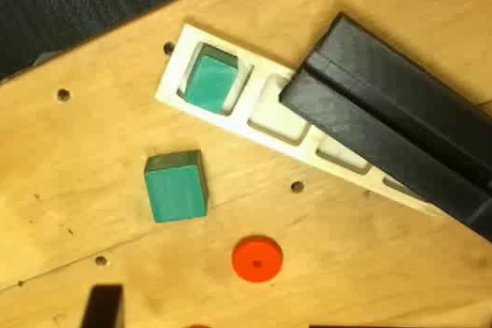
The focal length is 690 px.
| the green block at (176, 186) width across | 4 centimeters |
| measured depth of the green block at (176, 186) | 47 centimeters |
